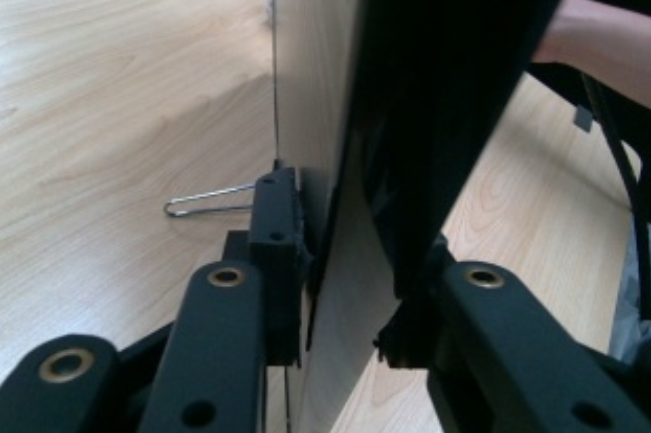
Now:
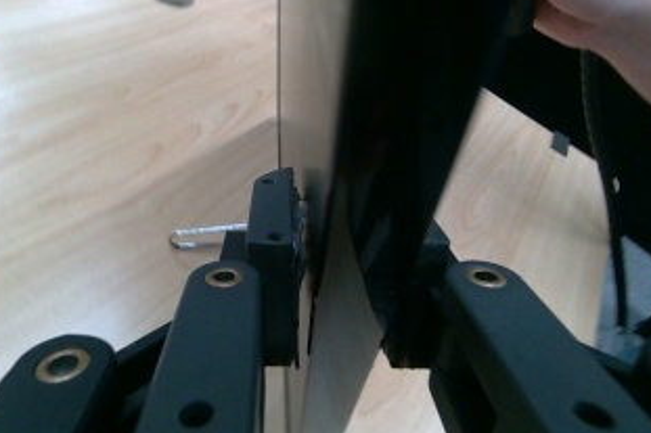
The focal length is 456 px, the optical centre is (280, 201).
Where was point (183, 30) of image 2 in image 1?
out of view
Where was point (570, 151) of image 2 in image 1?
[593, 127]
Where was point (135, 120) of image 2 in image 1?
[140, 91]
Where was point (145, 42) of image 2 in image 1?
[150, 5]
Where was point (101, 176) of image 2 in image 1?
[105, 153]
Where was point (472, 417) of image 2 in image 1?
on the gripper
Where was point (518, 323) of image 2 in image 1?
on the gripper
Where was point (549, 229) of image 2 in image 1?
[570, 210]
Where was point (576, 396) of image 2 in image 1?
on the gripper
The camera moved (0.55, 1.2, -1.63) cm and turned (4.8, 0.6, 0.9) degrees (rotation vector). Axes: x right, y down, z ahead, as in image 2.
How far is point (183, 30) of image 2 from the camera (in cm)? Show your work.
Match in image 1: out of view, so can't triangulate
Depth by eye ≈ 45.3 cm
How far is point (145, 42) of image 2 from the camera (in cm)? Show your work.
Match in image 1: (150, 5)
Lens distortion: small
Corrected for the turn = (150, 5) rotated by (-4.8, -0.6, -0.9) degrees = (146, 50)
Parallax in y = 50 - 42 = 8 px, too small to triangulate
Depth by eye ≈ 42.0 cm
